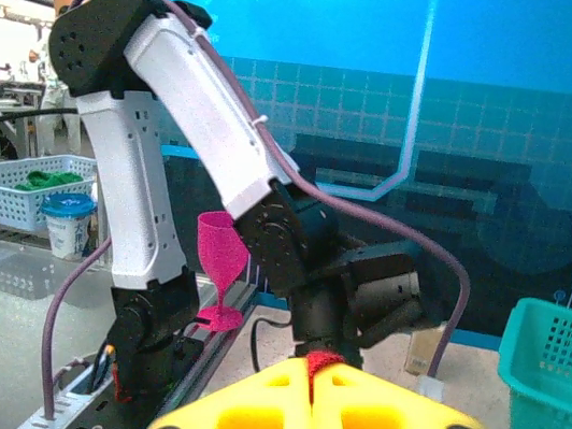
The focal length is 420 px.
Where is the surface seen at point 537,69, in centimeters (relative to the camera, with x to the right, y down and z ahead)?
(36.9, -21.3, 60.1)

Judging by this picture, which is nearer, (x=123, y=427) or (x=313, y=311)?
(x=313, y=311)

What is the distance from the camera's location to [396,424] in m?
0.069

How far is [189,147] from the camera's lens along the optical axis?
2.383 ft

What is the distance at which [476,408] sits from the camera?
514mm

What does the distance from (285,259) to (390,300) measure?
0.085 metres

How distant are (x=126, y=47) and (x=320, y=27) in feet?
1.230

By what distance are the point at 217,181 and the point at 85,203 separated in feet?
1.851

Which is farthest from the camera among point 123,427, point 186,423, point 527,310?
point 527,310

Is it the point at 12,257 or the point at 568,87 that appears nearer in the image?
the point at 568,87

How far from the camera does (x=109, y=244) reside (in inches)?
17.39

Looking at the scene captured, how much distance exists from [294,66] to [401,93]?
17.5 centimetres

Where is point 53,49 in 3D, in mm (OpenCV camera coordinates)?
(-207, -146, 385)

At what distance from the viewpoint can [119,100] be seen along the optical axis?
1.269 ft

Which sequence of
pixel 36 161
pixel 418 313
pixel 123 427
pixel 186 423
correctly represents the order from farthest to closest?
pixel 36 161, pixel 123 427, pixel 418 313, pixel 186 423

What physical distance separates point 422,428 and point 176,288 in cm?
42.1

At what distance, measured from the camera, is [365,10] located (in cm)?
63.2

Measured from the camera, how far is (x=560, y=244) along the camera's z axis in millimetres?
650

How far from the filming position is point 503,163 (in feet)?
2.100

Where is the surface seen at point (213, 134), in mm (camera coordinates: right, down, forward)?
(-58, -64, 345)

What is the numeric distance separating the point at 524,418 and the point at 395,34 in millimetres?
534

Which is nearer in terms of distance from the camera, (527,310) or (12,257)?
(527,310)

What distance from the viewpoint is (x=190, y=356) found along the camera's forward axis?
0.557 metres
